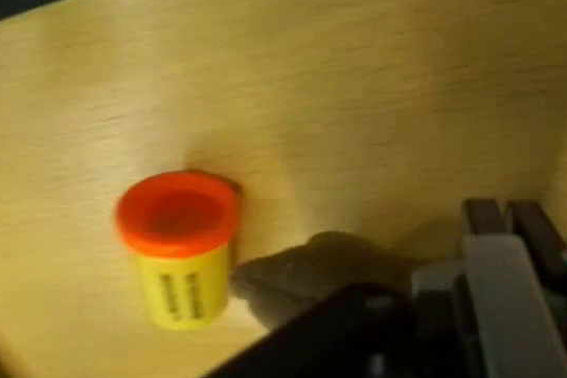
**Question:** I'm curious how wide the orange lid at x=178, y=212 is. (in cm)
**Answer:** Close to 4.8 centimetres.

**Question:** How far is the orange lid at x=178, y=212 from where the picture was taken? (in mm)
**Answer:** Around 309 millimetres.

